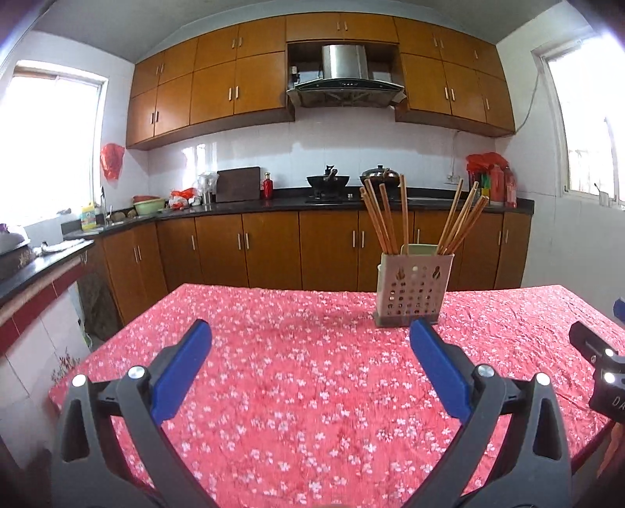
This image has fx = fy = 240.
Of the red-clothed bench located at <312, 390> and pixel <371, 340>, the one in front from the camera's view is the red-clothed bench located at <312, 390>.
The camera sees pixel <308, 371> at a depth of 31.8 centimetres.
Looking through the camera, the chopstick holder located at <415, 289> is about 39.4 centimetres away.
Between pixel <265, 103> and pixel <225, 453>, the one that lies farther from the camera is pixel <265, 103>.
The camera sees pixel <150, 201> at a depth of 182.3 centimetres.
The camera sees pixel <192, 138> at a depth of 196.7 centimetres.
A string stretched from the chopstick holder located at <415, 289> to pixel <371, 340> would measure 11.7 centimetres.
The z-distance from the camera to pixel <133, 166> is 180.8 centimetres.
